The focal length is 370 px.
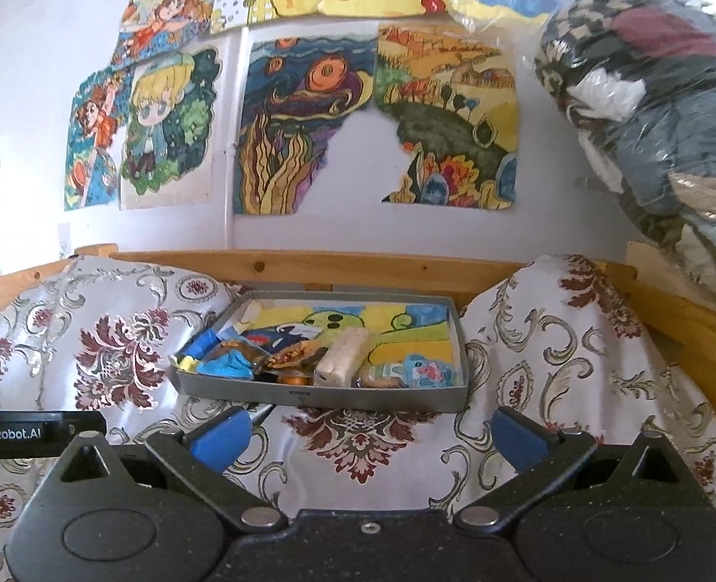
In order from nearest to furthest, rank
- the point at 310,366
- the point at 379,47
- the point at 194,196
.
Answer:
the point at 310,366, the point at 379,47, the point at 194,196

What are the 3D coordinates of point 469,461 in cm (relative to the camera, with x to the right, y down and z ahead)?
(10.7, 16.2, 31.9)

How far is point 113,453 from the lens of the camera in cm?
6.5

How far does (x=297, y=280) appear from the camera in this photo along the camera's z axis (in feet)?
2.116

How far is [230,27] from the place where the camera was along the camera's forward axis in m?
0.617

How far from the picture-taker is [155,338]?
471 millimetres

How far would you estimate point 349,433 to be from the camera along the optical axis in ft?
1.195

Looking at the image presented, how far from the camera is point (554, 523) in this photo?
46mm

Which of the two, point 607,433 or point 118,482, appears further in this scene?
point 607,433

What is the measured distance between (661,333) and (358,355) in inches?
17.52

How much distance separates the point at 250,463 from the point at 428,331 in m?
0.332

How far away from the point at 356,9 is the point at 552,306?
2.128 ft

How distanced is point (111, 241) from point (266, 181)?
0.440m

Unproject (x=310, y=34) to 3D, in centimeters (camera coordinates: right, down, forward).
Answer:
(-10.0, -51.8, 61.5)

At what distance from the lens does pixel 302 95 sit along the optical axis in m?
0.643

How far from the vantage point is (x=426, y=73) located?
60.4cm

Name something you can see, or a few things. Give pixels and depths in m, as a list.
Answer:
- pale bar (342, 360): 0.417 m
- grey tray (357, 400): 0.395 m

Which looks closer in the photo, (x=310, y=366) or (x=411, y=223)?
(x=310, y=366)
